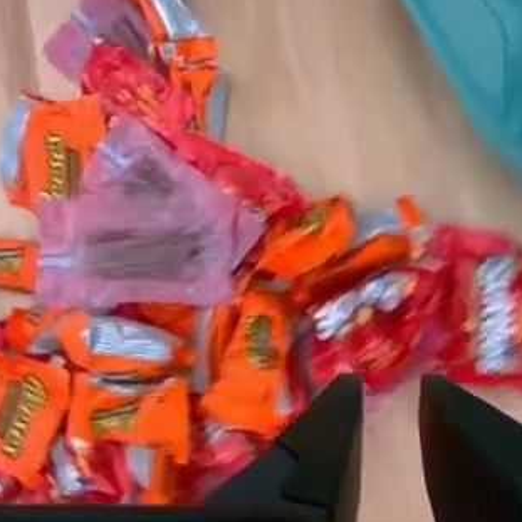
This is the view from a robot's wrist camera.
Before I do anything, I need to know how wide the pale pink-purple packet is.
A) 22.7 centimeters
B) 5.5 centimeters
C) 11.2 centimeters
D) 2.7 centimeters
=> B)
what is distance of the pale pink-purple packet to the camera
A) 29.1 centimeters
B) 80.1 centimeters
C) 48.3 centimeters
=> A)
